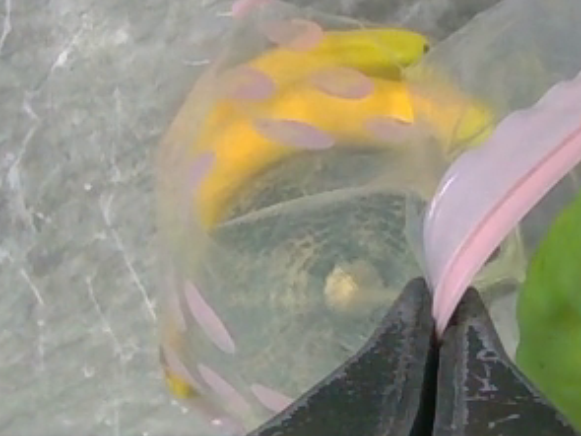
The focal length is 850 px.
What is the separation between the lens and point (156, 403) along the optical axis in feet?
1.45

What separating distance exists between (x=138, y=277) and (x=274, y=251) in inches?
5.51

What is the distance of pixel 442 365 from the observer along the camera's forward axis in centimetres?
10.4

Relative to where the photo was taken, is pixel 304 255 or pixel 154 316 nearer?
pixel 304 255

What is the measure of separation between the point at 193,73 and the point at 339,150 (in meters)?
0.14

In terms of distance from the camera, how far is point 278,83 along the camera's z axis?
33.5cm

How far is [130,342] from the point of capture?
1.457ft

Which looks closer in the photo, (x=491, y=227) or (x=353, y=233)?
(x=491, y=227)

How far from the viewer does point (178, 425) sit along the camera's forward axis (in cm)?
44.1

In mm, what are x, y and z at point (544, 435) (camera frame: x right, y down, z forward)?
(24, 21, 79)

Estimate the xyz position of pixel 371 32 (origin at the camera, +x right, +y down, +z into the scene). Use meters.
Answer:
(0.034, -0.077, 0.354)

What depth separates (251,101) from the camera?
1.108 feet

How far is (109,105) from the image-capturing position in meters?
0.44

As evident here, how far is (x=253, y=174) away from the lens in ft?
1.08

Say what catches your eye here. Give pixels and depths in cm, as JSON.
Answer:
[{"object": "zipper", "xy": [536, 143], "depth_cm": 12.9}]

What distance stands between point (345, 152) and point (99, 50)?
178 millimetres

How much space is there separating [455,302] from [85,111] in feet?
1.15
